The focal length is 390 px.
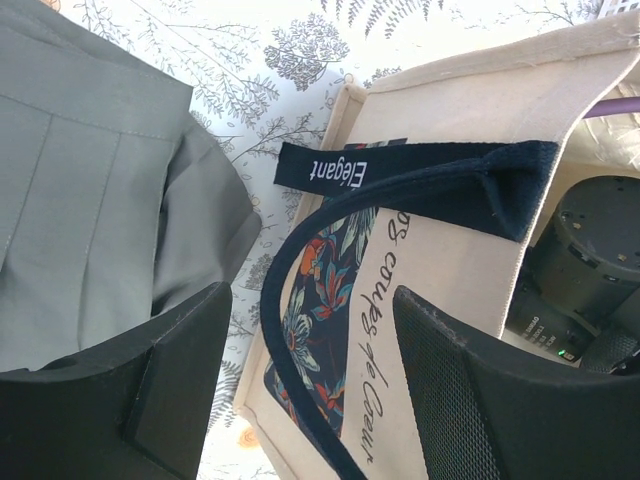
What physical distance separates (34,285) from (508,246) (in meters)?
0.278

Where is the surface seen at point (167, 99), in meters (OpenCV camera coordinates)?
(-0.097, -0.097, 0.261)

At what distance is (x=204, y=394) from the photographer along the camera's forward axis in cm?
11.6

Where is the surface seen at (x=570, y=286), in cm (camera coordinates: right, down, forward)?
(12.5, 2.1, 18.8)

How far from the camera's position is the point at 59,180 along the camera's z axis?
0.243 meters

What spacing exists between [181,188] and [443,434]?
24.8cm

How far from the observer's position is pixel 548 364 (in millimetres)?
73

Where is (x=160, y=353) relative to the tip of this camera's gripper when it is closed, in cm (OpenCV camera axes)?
(-3.1, 0.6, -6.5)

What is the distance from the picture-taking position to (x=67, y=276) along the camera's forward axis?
259mm

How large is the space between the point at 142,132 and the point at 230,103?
78 millimetres

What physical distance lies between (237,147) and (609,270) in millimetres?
260

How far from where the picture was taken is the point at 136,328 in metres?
0.097

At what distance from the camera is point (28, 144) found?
0.756 ft

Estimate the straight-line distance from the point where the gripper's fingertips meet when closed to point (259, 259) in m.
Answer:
0.222

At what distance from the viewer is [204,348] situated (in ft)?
0.378

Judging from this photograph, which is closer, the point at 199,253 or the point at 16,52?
the point at 16,52

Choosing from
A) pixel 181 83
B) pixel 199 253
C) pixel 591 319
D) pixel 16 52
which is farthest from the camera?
pixel 199 253

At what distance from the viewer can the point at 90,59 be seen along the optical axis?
23.3cm

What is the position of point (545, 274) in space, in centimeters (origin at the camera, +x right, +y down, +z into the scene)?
(11.9, 1.6, 19.8)

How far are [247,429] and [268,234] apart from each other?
0.759 ft

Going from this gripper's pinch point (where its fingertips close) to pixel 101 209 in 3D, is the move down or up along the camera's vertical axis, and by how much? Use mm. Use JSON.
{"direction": "up", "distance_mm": 41}

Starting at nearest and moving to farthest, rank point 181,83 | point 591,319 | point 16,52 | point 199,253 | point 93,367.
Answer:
point 93,367 < point 591,319 < point 16,52 < point 181,83 < point 199,253

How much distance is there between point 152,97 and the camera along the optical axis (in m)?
0.254

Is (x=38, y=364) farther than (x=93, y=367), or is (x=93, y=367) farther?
(x=38, y=364)

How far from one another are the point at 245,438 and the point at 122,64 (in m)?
0.388

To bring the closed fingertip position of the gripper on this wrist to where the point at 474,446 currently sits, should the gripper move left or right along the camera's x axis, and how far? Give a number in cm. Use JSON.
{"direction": "right", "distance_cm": 3.2}

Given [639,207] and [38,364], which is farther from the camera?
[38,364]
